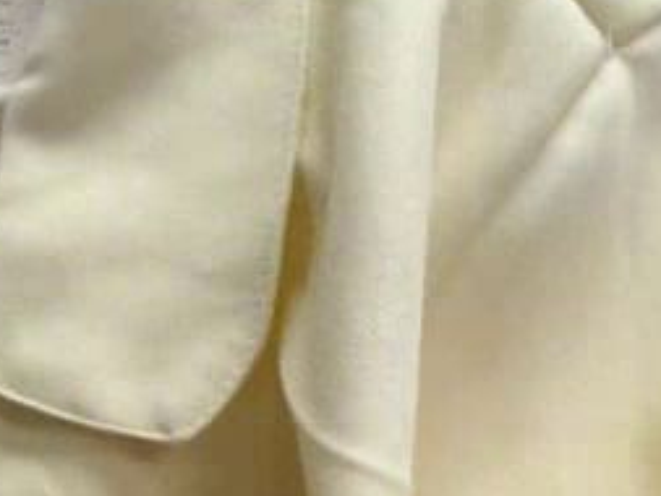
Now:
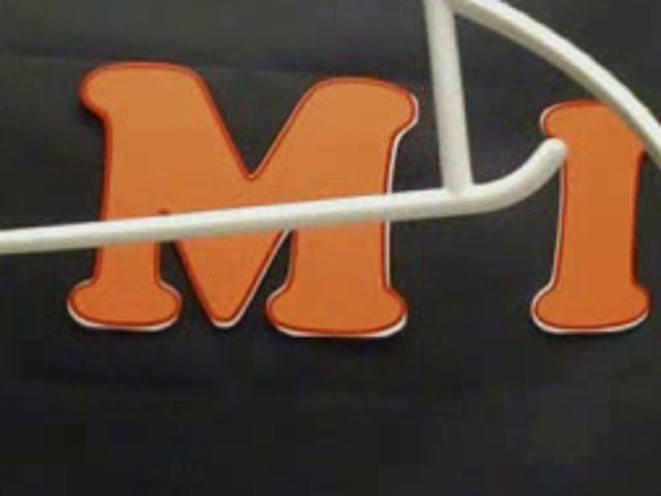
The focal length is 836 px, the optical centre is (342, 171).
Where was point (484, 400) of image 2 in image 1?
hidden
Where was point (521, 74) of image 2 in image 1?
out of view
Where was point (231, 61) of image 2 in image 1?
out of view
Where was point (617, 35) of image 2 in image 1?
out of view
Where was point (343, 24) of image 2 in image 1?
out of view
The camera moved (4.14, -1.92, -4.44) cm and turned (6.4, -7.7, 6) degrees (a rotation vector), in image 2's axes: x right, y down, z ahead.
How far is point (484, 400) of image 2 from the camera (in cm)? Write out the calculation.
Match in image 1: hidden, so can't triangulate
Depth ~ 93.3 cm
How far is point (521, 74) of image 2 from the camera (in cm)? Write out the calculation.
Match in image 1: out of view, so can't triangulate
Depth ~ 103.8 cm
